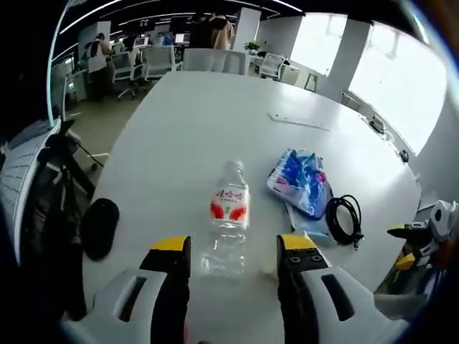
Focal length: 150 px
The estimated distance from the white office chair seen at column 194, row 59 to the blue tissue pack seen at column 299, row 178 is 38.8 in.
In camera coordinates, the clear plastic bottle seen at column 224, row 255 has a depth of 7.1 in.
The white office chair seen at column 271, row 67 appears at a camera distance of 101.3 in.
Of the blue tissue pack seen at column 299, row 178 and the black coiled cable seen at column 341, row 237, the black coiled cable is less tall.
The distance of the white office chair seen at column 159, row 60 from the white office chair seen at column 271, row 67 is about 86.3 in.
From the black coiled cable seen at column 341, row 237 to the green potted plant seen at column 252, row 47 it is 147.8 in.
